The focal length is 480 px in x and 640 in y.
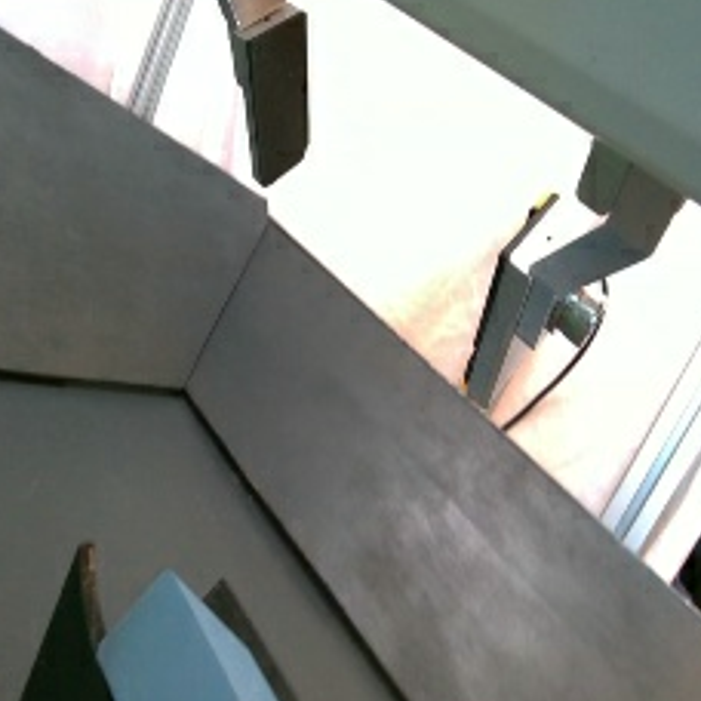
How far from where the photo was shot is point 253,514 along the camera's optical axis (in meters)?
0.417

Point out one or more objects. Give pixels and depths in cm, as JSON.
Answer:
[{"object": "fixture", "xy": [186, 674], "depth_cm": 16.1}]

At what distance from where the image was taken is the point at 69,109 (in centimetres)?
41.1

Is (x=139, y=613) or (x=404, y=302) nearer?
(x=139, y=613)

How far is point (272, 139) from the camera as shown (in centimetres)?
14.3

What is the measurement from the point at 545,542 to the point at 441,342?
0.813 ft

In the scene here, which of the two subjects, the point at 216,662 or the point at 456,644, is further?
the point at 456,644

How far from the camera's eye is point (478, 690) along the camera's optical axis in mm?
348

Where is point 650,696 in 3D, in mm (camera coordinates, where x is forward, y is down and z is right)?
(348, 187, 216)

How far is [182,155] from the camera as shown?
518mm

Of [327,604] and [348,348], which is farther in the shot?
[348,348]

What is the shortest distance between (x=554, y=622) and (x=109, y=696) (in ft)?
1.067

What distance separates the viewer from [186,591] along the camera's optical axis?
0.586ft

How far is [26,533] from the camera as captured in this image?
0.887ft

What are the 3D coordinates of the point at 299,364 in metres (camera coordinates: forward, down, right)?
(0.502, 0.011, -0.053)

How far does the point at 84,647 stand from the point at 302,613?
206 millimetres

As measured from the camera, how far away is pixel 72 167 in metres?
0.407

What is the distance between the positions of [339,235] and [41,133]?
0.397 meters
